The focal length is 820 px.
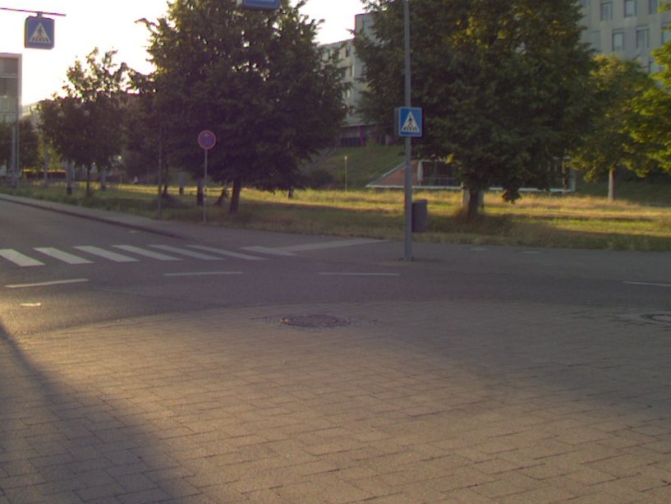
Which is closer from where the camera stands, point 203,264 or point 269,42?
point 203,264

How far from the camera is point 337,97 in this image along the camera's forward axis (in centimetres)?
2951

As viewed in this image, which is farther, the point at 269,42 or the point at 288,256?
the point at 269,42

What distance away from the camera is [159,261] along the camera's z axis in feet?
57.3

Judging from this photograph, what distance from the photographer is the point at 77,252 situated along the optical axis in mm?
19623

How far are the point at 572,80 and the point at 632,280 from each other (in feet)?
39.2

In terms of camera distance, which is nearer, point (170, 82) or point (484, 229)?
point (484, 229)

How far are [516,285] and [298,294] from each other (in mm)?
3976

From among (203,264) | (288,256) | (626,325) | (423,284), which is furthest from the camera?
(288,256)

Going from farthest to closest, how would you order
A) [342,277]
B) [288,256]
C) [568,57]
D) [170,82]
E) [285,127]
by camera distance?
[285,127] → [170,82] → [568,57] → [288,256] → [342,277]

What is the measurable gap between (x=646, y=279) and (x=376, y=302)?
6.74 metres

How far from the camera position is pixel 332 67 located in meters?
29.7

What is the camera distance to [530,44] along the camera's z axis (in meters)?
23.7

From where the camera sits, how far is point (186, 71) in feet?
93.3

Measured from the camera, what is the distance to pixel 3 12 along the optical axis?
19878 millimetres

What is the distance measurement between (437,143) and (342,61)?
14.9 ft

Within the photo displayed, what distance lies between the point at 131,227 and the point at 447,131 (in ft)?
38.4

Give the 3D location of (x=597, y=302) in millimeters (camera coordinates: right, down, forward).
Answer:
(3366, 605, 11999)

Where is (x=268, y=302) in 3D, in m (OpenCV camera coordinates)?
(-0.94, 0.68, 11.46)

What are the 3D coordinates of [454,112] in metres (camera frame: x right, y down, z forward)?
(3.23, -3.83, 23.85)

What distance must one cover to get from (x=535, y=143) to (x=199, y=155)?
1133 centimetres

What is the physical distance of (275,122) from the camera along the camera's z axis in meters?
28.3

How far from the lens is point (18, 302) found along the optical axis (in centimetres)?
1121
